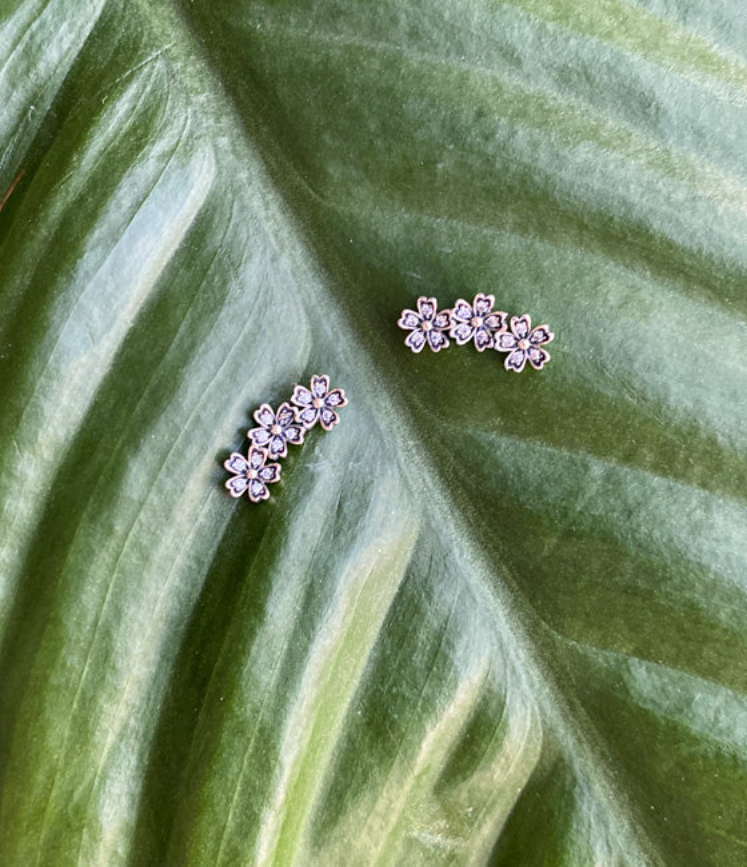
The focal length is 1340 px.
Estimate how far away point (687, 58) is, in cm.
11.5
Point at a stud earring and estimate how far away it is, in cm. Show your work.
Pixel: (476, 331)
Opposite edges: (400, 316), (548, 342)
Size in the image = √((548 − 400)² + (342 − 316)²) = 150 px
Real size ≈ 1.3 cm
Depth = focal length × real size ÷ size in the image = 1340 × 1.3 ÷ 150 = 11.6 cm
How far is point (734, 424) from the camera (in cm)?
11.3
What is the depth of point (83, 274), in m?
0.113
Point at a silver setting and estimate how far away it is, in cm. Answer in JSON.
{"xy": [251, 474], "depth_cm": 11.3}
